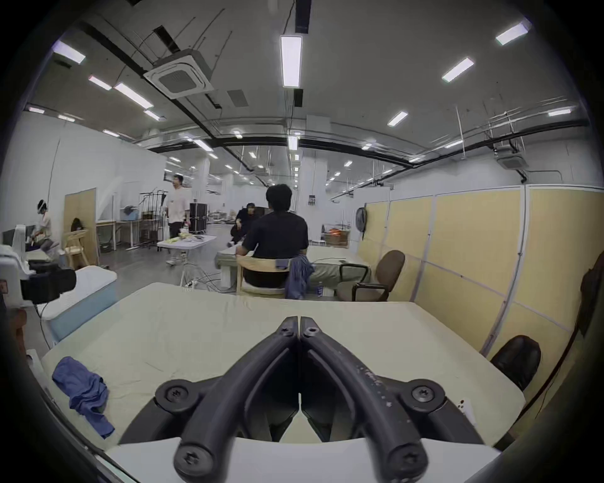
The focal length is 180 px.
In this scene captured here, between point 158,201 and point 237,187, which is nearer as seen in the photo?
point 158,201

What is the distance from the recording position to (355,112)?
5309mm

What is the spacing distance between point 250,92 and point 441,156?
6788 millimetres

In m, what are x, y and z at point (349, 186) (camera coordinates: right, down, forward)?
(2.169, -2.550, 7.763)

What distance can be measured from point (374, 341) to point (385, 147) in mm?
7407

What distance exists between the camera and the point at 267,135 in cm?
562.8

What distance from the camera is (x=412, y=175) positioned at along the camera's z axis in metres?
6.57

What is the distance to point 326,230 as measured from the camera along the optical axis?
7.28m

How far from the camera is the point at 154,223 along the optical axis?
4101mm

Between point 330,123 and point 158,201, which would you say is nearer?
point 158,201

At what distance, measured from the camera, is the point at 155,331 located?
567 mm

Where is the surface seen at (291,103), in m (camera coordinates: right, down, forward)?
(-0.372, -4.849, 5.021)

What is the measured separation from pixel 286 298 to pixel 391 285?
33.99 inches

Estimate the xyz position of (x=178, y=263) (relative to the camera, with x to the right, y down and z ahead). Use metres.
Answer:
(-2.410, 0.413, 2.922)

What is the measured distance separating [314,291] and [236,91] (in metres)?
6.48

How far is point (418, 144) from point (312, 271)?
27.788 feet

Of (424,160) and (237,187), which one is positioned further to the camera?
(237,187)

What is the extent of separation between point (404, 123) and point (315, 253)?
655.6 centimetres

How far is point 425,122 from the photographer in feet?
15.08

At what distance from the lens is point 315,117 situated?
19.251ft

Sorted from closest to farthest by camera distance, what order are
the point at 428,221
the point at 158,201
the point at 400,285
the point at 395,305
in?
the point at 395,305 → the point at 428,221 → the point at 400,285 → the point at 158,201

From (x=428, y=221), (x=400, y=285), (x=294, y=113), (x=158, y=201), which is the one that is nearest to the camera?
(x=428, y=221)

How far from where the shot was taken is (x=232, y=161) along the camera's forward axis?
7.15 m
